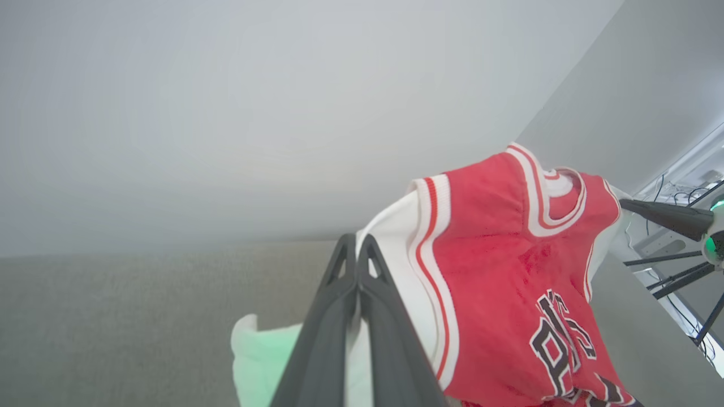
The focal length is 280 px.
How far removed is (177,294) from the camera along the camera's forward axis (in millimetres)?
253

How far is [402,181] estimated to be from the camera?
512 millimetres

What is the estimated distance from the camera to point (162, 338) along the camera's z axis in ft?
0.727

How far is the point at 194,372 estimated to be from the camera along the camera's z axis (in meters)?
0.212

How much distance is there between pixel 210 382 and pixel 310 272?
13.5cm

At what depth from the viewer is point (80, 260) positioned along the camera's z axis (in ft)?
0.813

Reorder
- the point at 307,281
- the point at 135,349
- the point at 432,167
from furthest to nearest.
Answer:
the point at 432,167 > the point at 307,281 > the point at 135,349

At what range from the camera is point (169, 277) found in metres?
0.262

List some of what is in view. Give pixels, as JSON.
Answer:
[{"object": "plain pale wall", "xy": [226, 102]}, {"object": "striped collar", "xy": [551, 198]}, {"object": "green glow", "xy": [260, 356]}]

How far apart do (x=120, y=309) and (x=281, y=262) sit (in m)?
0.145

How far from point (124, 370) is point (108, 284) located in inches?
3.20

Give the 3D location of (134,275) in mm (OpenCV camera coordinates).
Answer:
(-209, 75, 253)

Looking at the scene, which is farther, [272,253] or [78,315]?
[272,253]

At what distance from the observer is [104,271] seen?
247 millimetres

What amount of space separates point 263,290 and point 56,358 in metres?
0.158

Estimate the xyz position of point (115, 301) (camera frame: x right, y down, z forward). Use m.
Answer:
(-0.210, 0.092, 0.231)

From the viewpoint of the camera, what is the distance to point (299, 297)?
28.9cm
